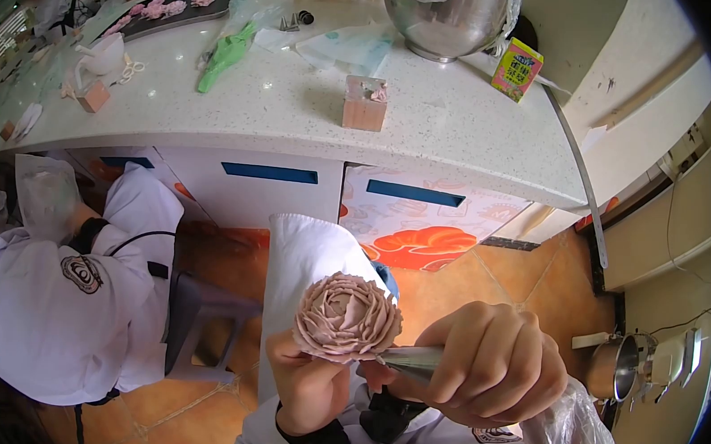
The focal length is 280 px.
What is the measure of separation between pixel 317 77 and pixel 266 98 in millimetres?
87

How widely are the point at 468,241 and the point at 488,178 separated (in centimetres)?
47.6

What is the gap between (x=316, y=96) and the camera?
357 millimetres

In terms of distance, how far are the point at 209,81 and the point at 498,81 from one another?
19.43 inches

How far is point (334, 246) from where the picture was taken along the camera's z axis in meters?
0.42

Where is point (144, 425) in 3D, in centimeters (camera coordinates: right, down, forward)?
(-83.0, 83.5, 63.0)

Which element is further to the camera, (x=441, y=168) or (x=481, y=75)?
(x=481, y=75)

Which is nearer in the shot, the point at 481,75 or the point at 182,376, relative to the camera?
the point at 481,75

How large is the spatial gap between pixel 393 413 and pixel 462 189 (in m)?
0.46

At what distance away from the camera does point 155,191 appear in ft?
1.79

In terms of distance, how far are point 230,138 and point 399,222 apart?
1.625ft

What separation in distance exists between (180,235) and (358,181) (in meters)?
0.80

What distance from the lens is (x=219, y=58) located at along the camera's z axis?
346 millimetres

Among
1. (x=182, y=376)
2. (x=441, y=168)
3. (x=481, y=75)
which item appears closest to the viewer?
(x=441, y=168)

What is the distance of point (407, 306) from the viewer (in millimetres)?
1107

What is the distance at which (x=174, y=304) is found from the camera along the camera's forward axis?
0.53 meters

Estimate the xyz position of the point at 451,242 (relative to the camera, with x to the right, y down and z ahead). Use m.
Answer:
(0.295, 0.062, 0.808)

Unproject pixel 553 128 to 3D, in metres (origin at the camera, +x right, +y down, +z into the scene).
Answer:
(0.388, -0.181, 0.408)

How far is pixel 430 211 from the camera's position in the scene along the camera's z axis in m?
0.65

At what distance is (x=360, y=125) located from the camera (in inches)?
12.97

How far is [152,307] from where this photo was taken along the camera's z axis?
430mm

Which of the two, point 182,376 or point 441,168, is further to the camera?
point 182,376

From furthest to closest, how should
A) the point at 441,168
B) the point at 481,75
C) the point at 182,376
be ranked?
the point at 182,376, the point at 481,75, the point at 441,168
